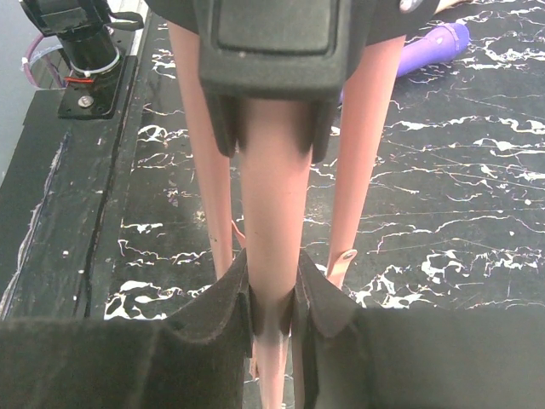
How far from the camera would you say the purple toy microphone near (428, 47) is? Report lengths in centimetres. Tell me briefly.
About 48.5 cm from the camera.
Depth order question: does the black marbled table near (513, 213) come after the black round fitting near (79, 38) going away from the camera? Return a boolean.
false
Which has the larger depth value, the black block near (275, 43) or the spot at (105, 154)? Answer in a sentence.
The spot at (105, 154) is deeper.
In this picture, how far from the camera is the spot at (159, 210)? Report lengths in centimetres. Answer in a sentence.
Its depth is about 40.5 cm.
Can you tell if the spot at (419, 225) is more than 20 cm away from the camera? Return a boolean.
true
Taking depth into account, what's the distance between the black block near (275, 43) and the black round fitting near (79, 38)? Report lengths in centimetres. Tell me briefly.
~50.9 cm
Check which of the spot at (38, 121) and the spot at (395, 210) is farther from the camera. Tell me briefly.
Looks like the spot at (38, 121).
